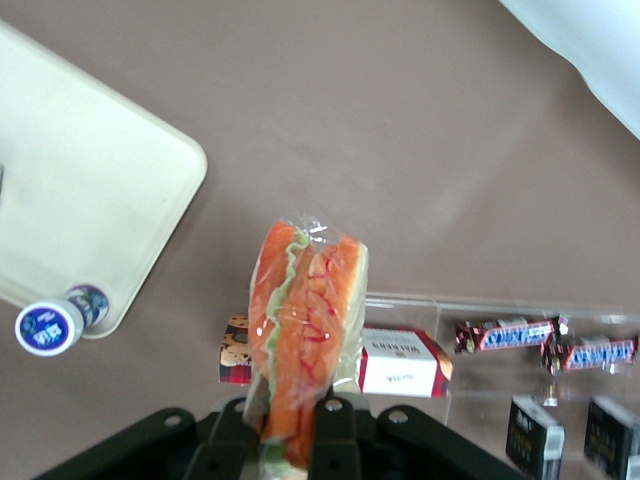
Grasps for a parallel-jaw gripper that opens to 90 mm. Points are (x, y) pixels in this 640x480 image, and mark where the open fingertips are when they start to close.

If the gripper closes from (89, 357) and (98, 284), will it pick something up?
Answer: No

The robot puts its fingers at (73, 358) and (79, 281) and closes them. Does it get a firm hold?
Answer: Yes

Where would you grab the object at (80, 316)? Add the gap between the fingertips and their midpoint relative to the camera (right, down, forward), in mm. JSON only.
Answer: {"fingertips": [[58, 357], [74, 280]], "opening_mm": 87, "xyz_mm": [-274, 84, 405]}

